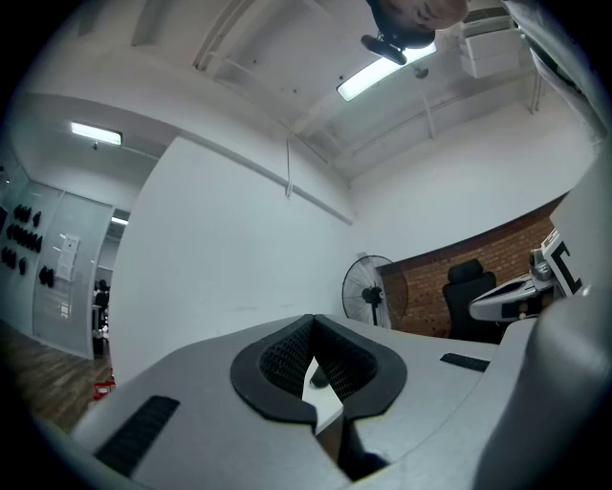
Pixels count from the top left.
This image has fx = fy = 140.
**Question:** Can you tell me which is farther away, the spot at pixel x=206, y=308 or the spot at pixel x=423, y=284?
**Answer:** The spot at pixel x=423, y=284, it's more distant.

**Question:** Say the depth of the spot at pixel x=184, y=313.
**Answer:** Close to 1.7ft.

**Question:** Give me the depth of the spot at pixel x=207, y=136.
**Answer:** The camera is 2.7ft from the spot at pixel x=207, y=136.

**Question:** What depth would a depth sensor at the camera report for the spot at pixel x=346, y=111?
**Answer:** Around 5.3ft.

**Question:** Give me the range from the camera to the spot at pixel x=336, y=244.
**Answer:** Estimated at 5.7ft.

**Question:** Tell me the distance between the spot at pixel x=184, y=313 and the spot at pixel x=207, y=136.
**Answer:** Close to 4.0ft.

